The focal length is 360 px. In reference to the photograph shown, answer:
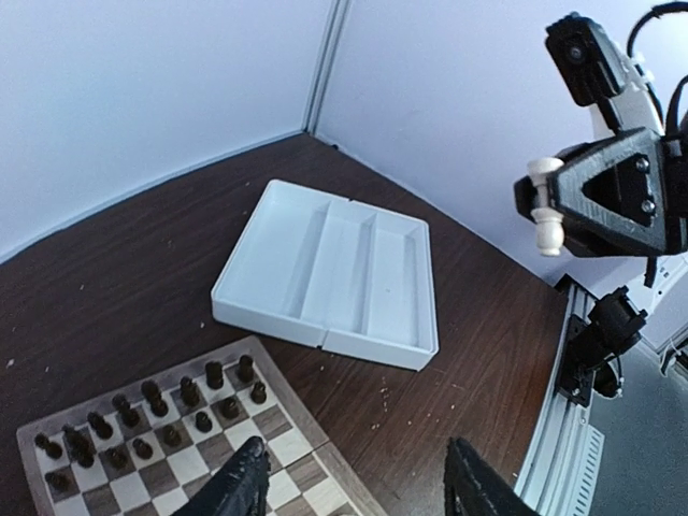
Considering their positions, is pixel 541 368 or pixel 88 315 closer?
pixel 88 315

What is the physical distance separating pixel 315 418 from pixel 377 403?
0.076 m

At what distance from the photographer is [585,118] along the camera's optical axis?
1.734 feet

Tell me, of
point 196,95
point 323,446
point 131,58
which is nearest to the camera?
point 323,446

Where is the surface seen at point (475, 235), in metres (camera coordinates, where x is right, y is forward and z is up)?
(0.247, 0.705, 0.066)

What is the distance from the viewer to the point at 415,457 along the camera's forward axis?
35.5cm

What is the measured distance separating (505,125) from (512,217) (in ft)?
0.637

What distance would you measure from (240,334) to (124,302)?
0.157 meters

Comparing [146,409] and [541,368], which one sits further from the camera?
[541,368]

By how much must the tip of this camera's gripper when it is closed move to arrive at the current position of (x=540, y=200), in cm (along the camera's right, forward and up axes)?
(7.9, 4.7, 8.2)

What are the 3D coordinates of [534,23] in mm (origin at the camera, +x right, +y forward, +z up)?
(326, 495, 443)

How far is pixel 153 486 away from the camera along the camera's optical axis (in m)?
0.242

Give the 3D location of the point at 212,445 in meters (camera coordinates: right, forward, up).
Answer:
(-0.130, 0.288, -0.162)

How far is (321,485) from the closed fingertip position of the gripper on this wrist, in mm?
246

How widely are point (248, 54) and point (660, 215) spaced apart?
2.255ft

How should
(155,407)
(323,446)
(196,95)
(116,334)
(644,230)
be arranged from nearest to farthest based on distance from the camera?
(644,230), (155,407), (323,446), (116,334), (196,95)

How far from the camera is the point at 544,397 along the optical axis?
0.455 m

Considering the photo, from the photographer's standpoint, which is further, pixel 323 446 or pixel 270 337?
pixel 270 337

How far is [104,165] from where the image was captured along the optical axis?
1.544 ft

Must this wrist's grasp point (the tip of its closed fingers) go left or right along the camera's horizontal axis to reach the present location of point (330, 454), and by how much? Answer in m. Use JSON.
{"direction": "left", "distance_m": 0.023}

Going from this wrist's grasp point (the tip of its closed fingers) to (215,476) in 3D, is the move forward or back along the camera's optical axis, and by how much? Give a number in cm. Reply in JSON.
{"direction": "back", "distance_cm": 2.3}

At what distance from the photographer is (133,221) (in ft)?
1.587

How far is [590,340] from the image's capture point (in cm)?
48.0

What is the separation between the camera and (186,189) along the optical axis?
22.43 inches

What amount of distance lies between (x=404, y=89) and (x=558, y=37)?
23.80 inches

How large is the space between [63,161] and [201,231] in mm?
250

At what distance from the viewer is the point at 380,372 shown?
42.4 centimetres
